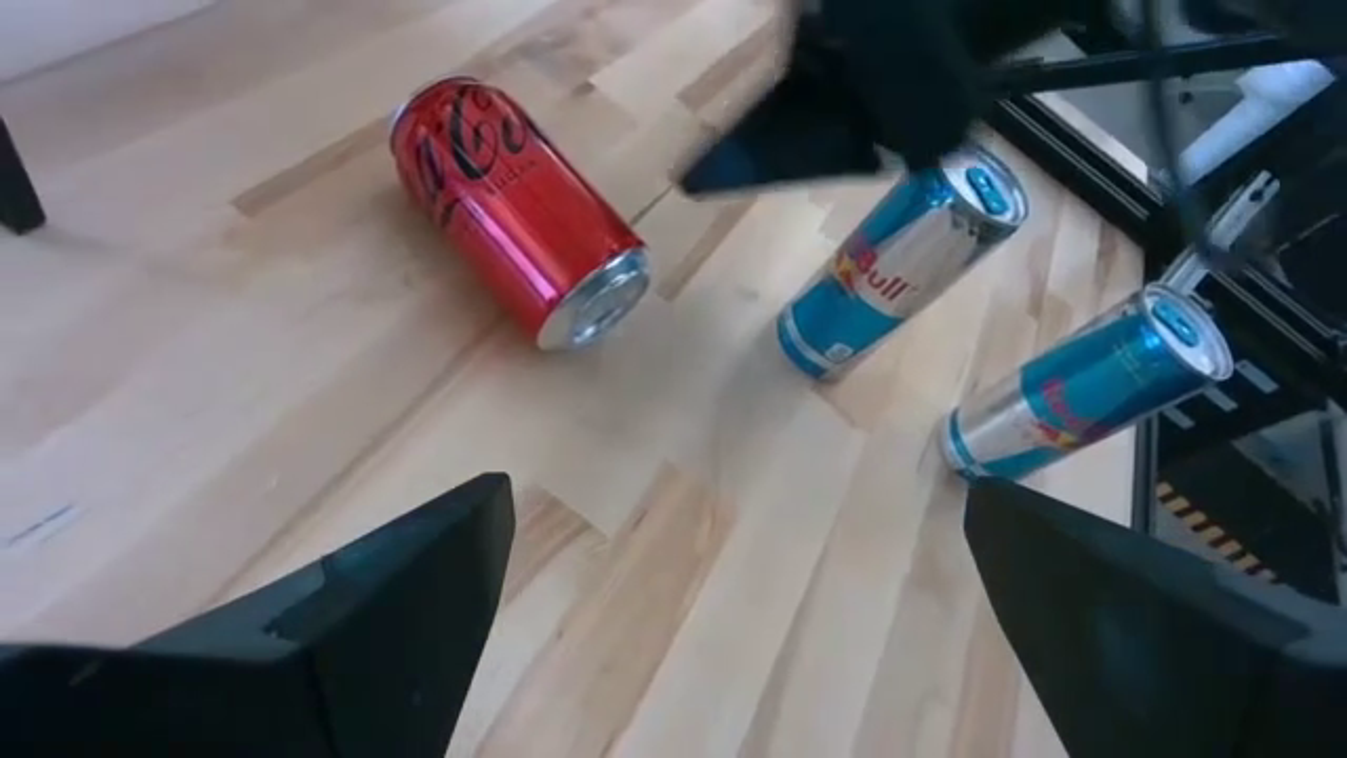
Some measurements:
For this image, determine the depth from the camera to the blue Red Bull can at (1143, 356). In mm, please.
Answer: 298
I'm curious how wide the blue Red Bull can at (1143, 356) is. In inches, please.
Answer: 1.9
